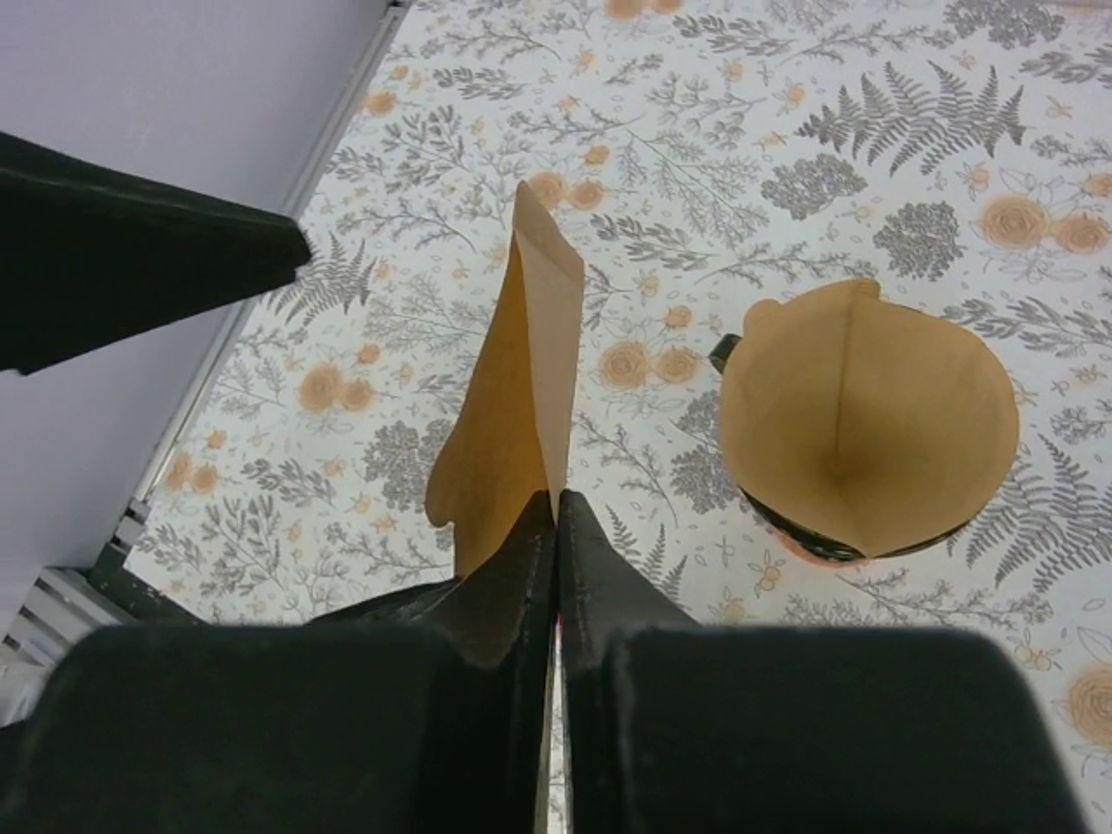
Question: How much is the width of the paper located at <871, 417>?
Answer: I'd say 10.7 cm.

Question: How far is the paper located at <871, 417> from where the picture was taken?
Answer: Approximately 30.3 cm.

